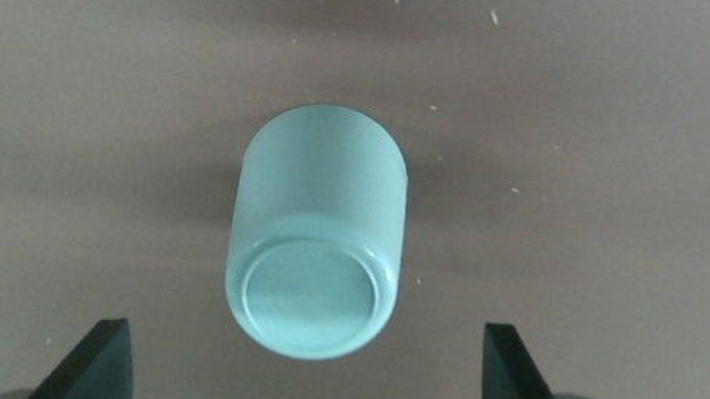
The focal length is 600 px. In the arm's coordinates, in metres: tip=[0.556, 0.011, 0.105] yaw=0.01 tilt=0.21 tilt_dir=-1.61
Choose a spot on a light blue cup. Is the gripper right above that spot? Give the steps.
Light blue cup: pixel (316, 240)
Going straight down, the gripper lands at: (319, 283)
Offset right in the picture ≈ 0.000 m
Offset up in the picture ≈ 0.015 m
Picture right, in the arm's axes = (cos(yaw), sin(yaw)) = (cos(0.01), sin(0.01)) = (1.000, 0.010)
Picture up, in the arm's axes = (-sin(yaw), cos(yaw)) = (-0.010, 1.000)
Move = offset right × picture right + offset up × picture up = 0.000 × (1.000, 0.010) + 0.015 × (-0.010, 1.000) = (0.000, 0.015) m
Goal = tip + move = (0.556, 0.011) + (0.000, 0.015) = (0.556, 0.026) m
Length of the move = √(0.000² + 0.015²) = 0.015 m
Lined up (within 0.02 m)? 0.015 < 0.02, so yes
